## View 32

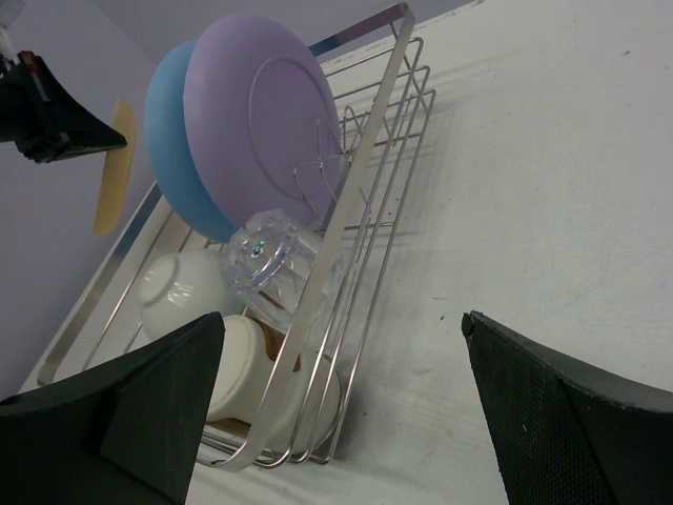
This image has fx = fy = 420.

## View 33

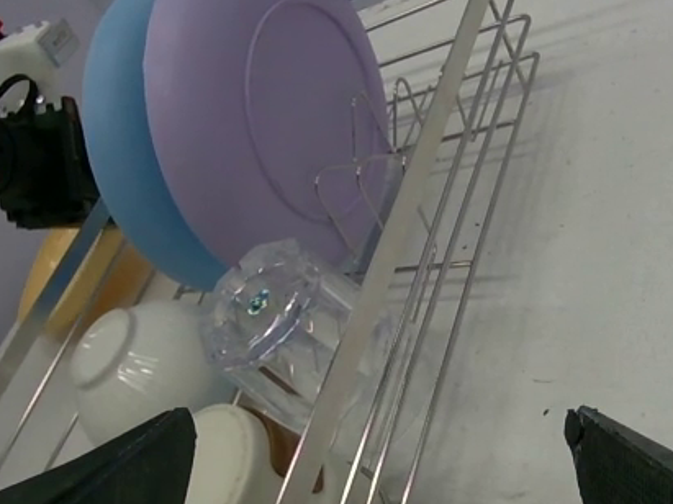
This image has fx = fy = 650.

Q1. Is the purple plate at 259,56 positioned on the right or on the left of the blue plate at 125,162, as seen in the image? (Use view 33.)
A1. Right.

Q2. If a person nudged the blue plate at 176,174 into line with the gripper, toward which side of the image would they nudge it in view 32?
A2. Right.

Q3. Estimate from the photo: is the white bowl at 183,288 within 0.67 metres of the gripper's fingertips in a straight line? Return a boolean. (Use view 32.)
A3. True

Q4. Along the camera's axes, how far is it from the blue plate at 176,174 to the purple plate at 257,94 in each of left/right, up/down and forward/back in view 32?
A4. 0.07 metres right, 0.06 metres up, 0.01 metres back.

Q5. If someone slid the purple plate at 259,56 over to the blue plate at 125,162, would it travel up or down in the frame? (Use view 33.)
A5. Down.

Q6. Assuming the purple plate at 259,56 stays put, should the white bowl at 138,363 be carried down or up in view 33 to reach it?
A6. Up.

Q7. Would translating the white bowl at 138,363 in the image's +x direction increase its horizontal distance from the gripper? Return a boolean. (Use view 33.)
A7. False

